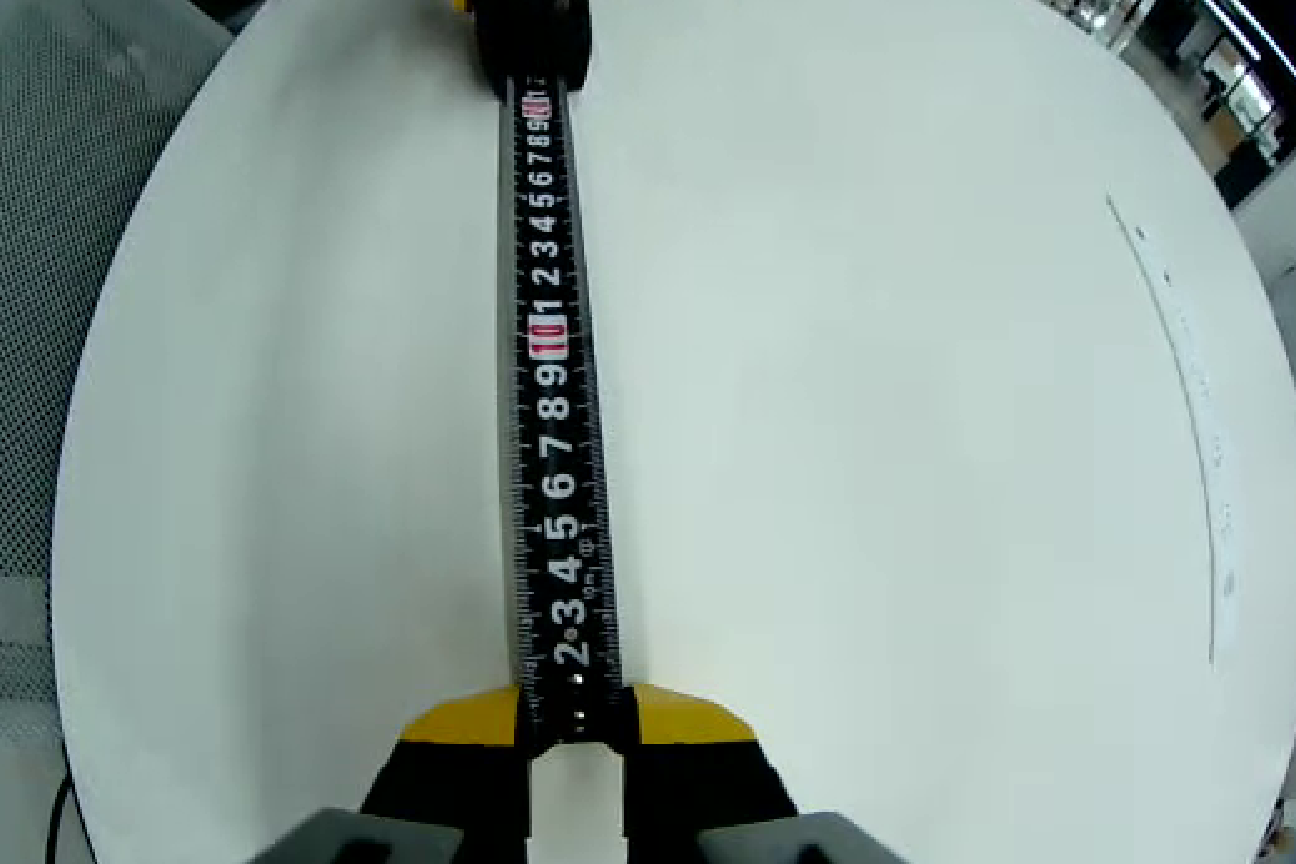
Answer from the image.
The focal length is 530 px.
grip width for the black tape measure ... 0.9 inches
depth at the black tape measure ... 4.7 inches
